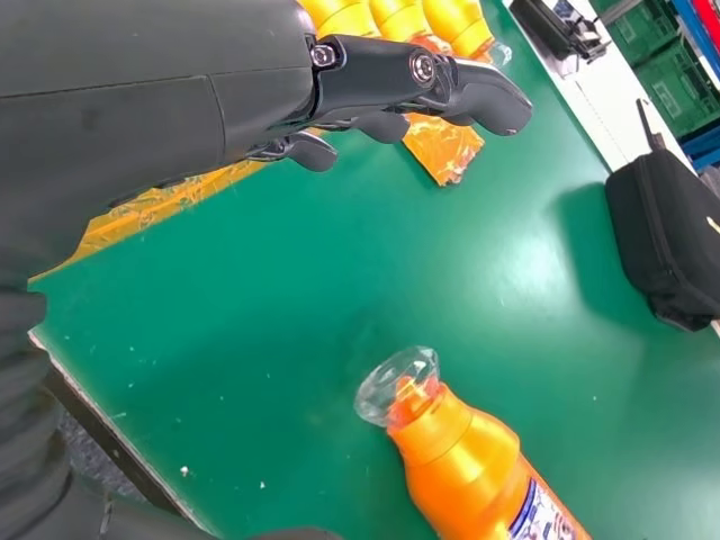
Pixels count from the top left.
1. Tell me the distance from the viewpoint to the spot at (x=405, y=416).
320 mm
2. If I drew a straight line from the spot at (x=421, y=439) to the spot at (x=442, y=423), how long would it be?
17 mm
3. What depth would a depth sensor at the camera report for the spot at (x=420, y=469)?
318 mm
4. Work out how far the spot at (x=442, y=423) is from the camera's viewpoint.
316 mm
